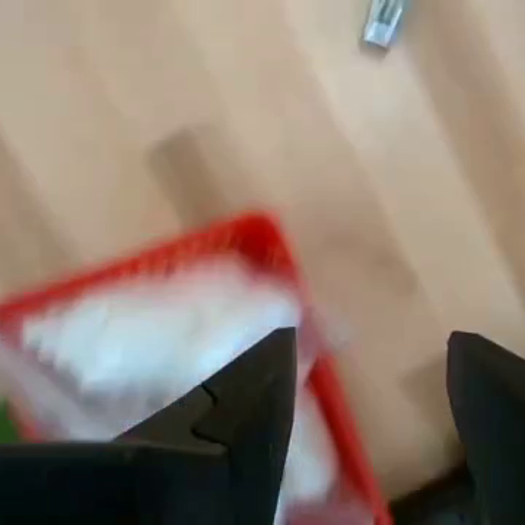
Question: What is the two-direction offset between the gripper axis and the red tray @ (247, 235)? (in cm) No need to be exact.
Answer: 4 to the left, 0 up

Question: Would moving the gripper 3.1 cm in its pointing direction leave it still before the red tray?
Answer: Yep.

